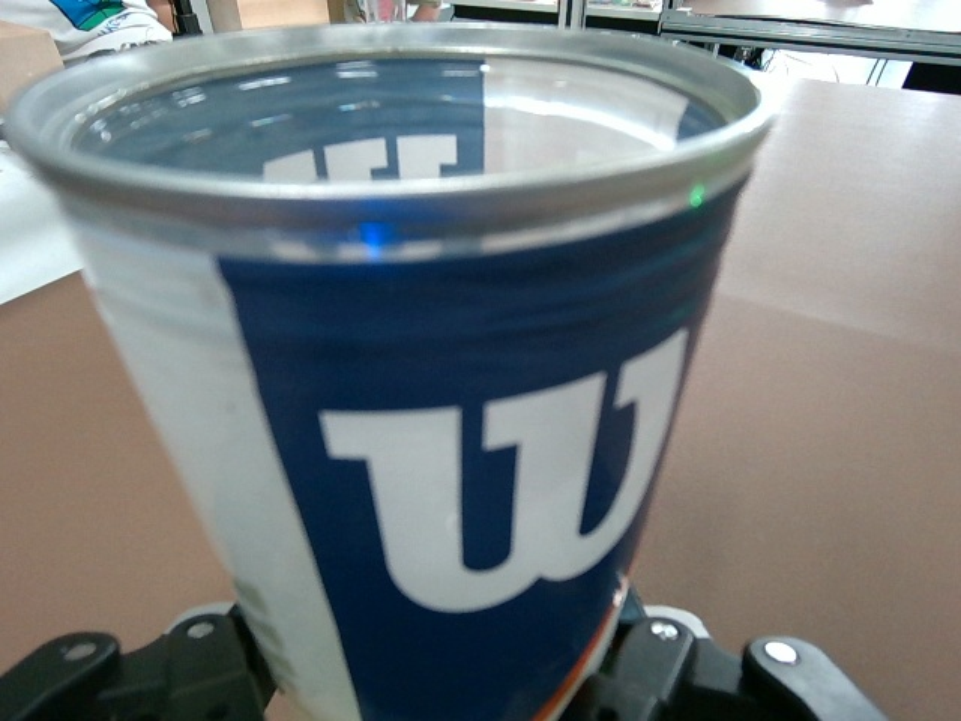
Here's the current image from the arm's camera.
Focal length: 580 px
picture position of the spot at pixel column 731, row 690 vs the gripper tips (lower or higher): Lower.
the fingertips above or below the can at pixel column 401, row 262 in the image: Below.
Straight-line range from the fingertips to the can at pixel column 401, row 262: 131 mm.
